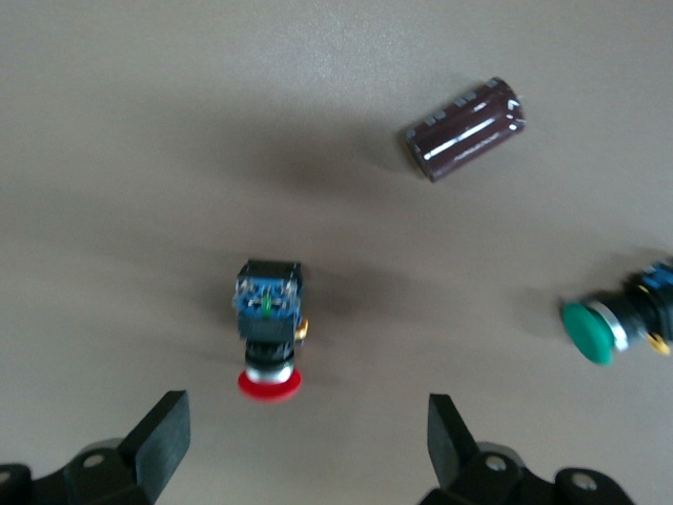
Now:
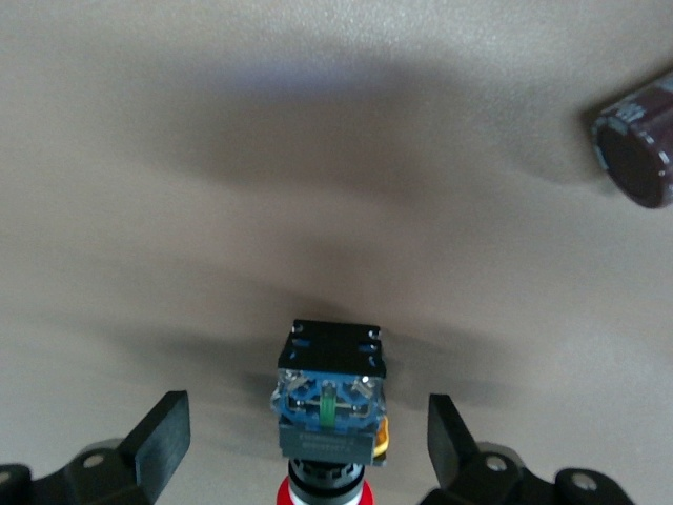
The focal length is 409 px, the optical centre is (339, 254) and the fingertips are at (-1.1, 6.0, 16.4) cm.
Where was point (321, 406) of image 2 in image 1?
[262, 304]
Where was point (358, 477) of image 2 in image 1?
[288, 356]
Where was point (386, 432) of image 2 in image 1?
[305, 327]
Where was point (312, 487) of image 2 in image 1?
[259, 360]
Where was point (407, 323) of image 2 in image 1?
[317, 260]
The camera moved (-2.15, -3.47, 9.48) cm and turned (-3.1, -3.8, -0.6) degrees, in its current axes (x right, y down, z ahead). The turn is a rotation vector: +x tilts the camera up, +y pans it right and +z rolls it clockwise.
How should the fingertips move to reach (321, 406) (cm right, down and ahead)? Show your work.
Match in image 1: (262, 304)
Lens distortion: small
Without the rotation = (262, 304) rotated by (3.1, 3.8, 0.6) degrees = (290, 281)
Disparity in y = 281 − 406 = -125 px
Pixels from centre = 281 − 254 = 27 px
Depth = (focal length × move down − pixels from centre × move ahead) ÷ disparity = (409 × (-3.47) − 27 × 9.48) ÷ (-125) = (-1419.23 − 255.96) ÷ (-125) = -1675.19 ÷ (-125) = 13.4 cm
Right of the camera = (x − centre x) × depth ÷ focal length = (321 − 339) × 13.4 ÷ 409 = -0.6 cm
Down from the camera = (y − centre y) × depth ÷ focal length = (406 − 254) × 13.4 ÷ 409 = 5.0 cm
From the fingertips = (right, down, depth) − fingertips = (-0.6, 5.0, 13.4) − (-1.1, 6.0, 16.4) = (0.5, -1.0, -3.0) cm
Is that point where the fingertips would close? maybe
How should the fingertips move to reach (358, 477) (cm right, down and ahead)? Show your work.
Match in image 1: (288, 356)
Lens distortion: small
Without the rotation = (288, 356) rotated by (3.1, 3.8, 0.6) degrees = (315, 332)
Disparity in y = 332 − 477 = -145 px
Pixels from centre = 332 − 254 = 78 px
Depth = (focal length × move down − pixels from centre × move ahead) ÷ disparity = (409 × (-3.47) − 78 × 9.48) ÷ (-145) = (-1419.23 − 739.44) ÷ (-145) = -2158.67 ÷ (-145) = 14.9 cm
Right of the camera = (x − centre x) × depth ÷ focal length = (358 − 339) × 14.9 ÷ 409 = 0.7 cm
Down from the camera = (y − centre y) × depth ÷ focal length = (477 − 254) × 14.9 ÷ 409 = 8.1 cm
From the fingertips = (right, down, depth) − fingertips = (0.7, 8.1, 14.9) − (-1.1, 6.0, 16.4) = (1.8, 2.1, -1.5) cm
Is that point where the fingertips would close? no
